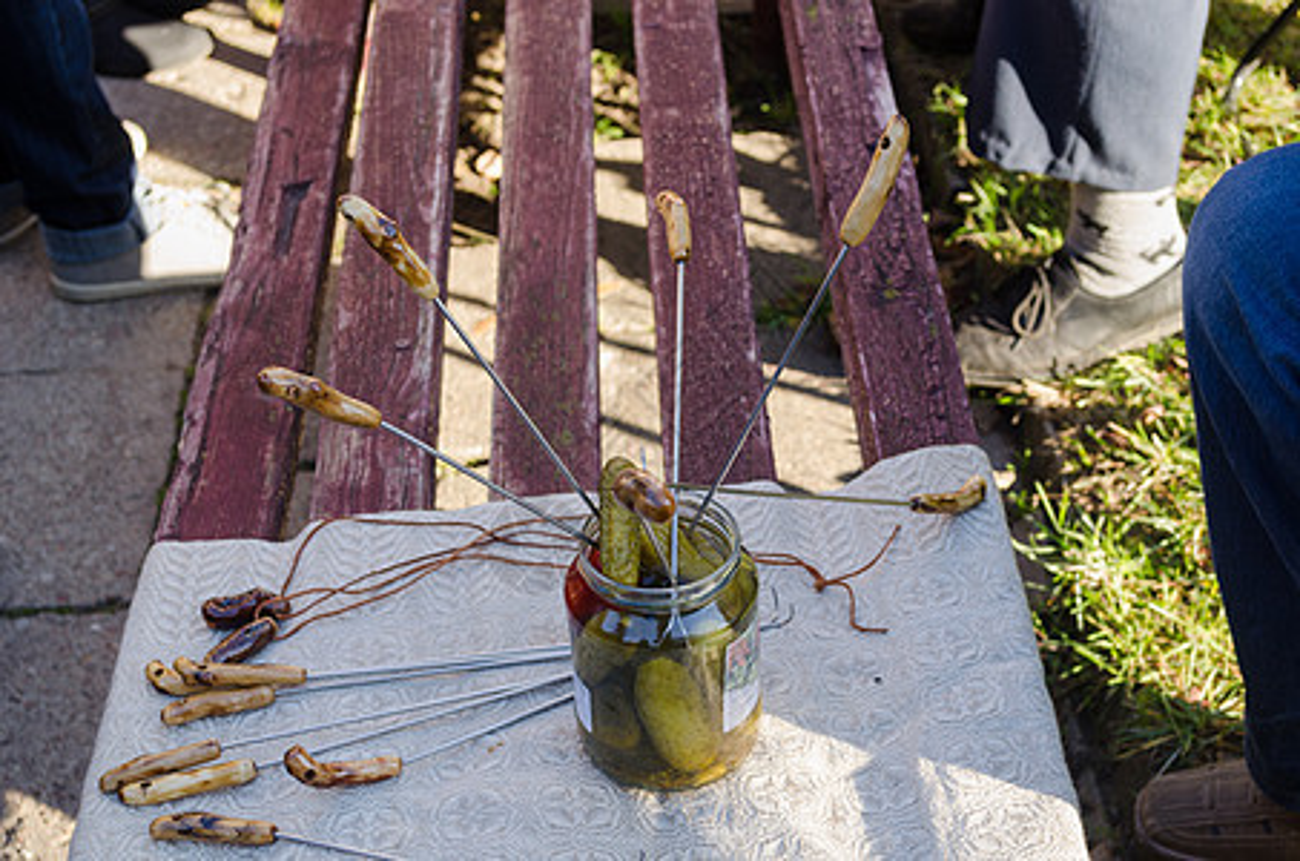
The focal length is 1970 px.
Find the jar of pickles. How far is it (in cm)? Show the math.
Location: (667, 655)
Edge pixels: (658, 787), (681, 500)
Span in pixels = sqrt((681 - 658)^2 + (787 - 500)^2) = 288 px
Actual span ≈ 15.2 cm
Depth = focal length * actual span / span in pixels = 1970 * 15.2 / 288 = 104.0 cm
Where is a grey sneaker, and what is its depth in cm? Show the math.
Location: (1060, 325)
Edge pixels: (957, 345), (1180, 299)
Span in pixels = sqrt((1180 - 957)^2 + (345 - 299)^2) = 228 px
Actual span ≈ 21.5 cm
Depth = focal length * actual span / span in pixels = 1970 * 21.5 / 228 = 185.8 cm
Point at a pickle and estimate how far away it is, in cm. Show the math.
Location: (618, 529)
Edge pixels: (612, 457), (624, 584)
Span in pixels = sqrt((624 - 612)^2 + (584 - 457)^2) = 128 px
Actual span ≈ 6.5 cm
Depth = focal length * actual span / span in pixels = 1970 * 6.5 / 128 = 100.0 cm
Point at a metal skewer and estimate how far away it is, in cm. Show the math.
Location: (239, 773)
Edge pixels: (107, 790), (566, 675)
Span in pixels = sqrt((566 - 107)^2 + (790 - 675)^2) = 473 px
Actual span ≈ 26.8 cm
Depth = focal length * actual span / span in pixels = 1970 * 26.8 / 473 = 111.6 cm
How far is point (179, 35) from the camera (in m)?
2.468
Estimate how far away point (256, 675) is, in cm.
115.9
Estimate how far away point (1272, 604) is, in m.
1.214
